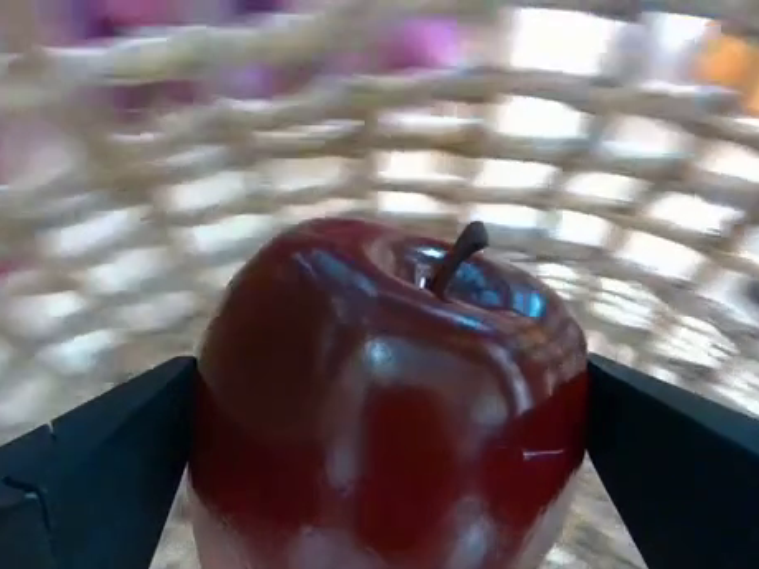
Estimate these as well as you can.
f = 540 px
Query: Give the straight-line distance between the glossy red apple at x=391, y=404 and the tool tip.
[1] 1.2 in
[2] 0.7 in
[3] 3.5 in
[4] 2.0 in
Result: [1]
